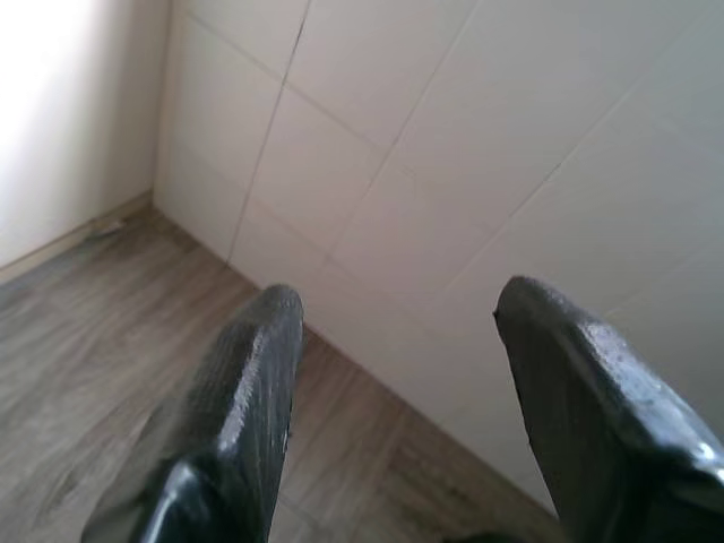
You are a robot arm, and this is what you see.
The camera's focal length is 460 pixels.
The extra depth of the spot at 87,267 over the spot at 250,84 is 0.159 metres.
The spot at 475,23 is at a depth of 0.521 metres.
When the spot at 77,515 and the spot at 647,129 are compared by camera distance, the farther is the spot at 77,515.
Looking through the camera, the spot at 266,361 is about 0.070 metres away.
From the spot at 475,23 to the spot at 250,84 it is 0.361 metres.
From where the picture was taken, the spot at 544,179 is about 0.585 metres away.
